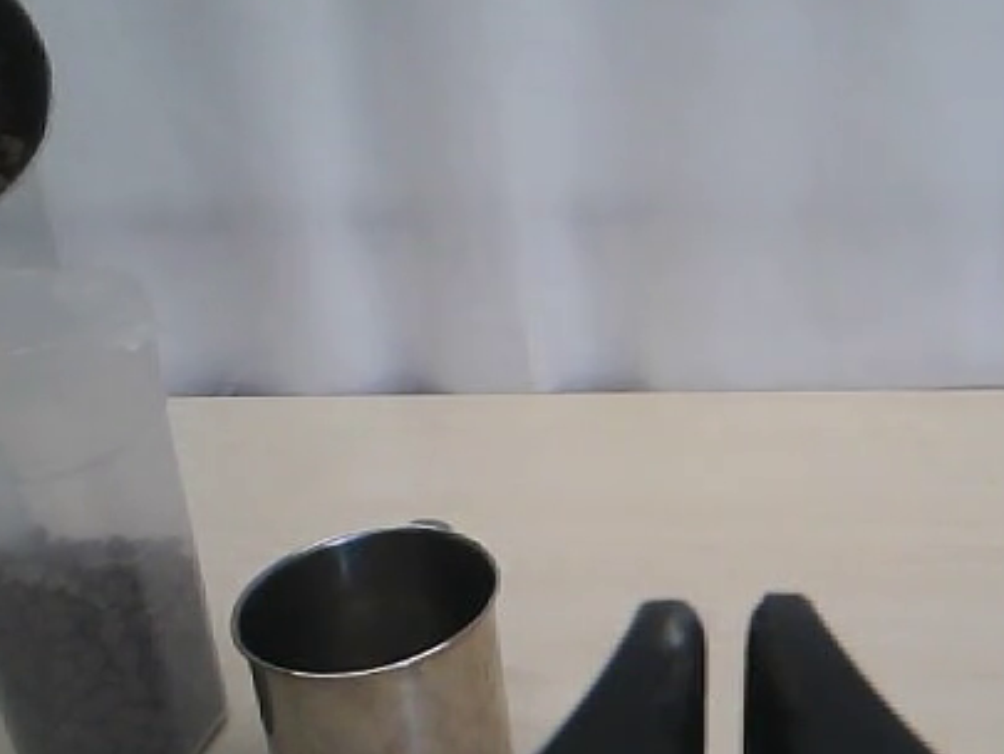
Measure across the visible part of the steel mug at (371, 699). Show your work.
Physical size ≈ 7.4 cm
Opposite edges: (267, 729), (498, 664)
Apparent size = √((498 - 267)² + (729 - 664)²) = 240 px
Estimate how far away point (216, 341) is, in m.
0.755
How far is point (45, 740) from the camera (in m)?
0.419
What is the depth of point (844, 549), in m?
0.580
